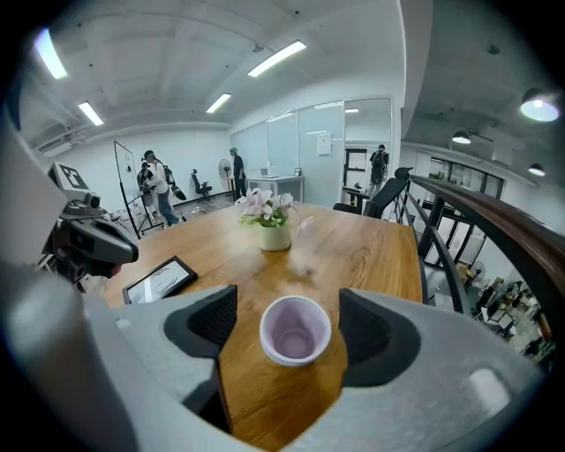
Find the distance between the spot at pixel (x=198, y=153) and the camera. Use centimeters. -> 403.8 cm
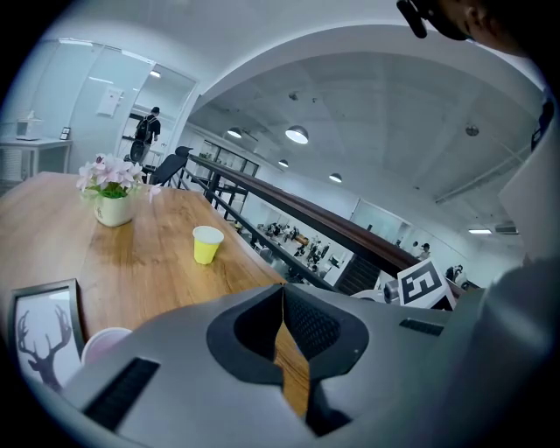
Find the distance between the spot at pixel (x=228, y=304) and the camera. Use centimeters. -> 6.6 cm
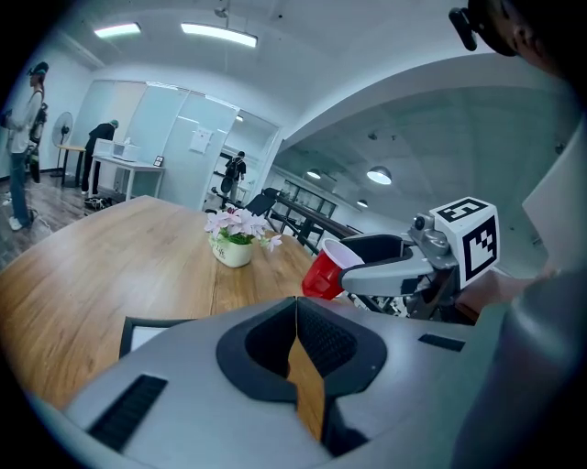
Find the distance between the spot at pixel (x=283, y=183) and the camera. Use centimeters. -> 559.3 cm
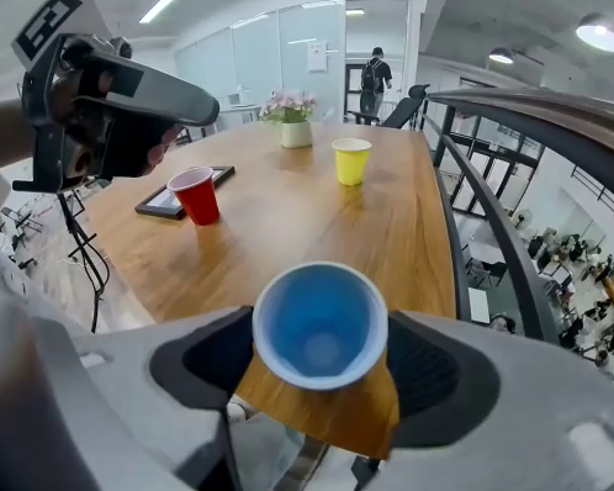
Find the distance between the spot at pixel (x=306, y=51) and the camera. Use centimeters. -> 202.2 cm
